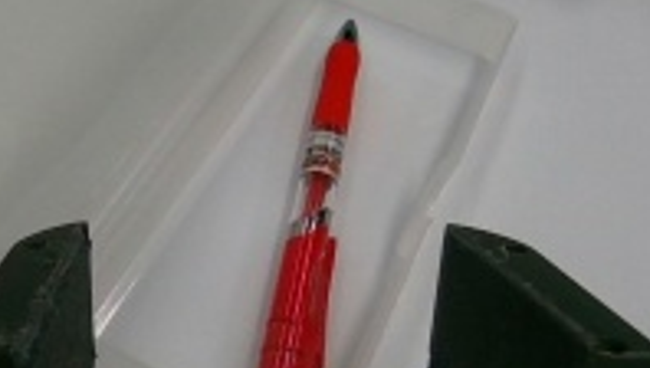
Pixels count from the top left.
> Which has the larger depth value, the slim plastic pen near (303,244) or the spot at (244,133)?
The spot at (244,133)
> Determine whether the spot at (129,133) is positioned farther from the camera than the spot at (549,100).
No
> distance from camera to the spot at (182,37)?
Approximately 20.3 cm
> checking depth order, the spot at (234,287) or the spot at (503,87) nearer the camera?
The spot at (234,287)
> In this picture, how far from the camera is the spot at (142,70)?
Approximately 18.9 cm
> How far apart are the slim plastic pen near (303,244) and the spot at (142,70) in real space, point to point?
Approximately 6.5 cm
